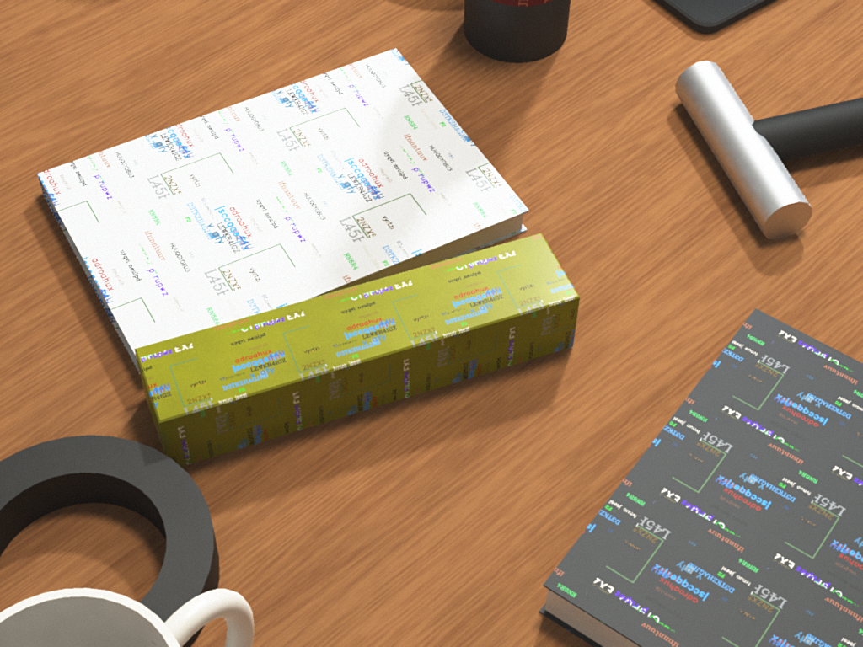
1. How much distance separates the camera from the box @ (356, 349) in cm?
roughly 64.2 cm
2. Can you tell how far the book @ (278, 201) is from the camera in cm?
roughly 73.0 cm
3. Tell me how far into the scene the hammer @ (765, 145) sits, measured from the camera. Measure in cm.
roughly 74.6 cm
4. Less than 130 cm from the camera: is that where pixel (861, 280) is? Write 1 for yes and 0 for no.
1
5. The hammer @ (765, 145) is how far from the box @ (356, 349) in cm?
roughly 25.1 cm
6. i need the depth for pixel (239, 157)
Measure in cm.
roughly 74.9 cm
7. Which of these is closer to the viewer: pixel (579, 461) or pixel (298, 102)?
pixel (579, 461)
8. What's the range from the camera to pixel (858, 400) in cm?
roughly 64.6 cm
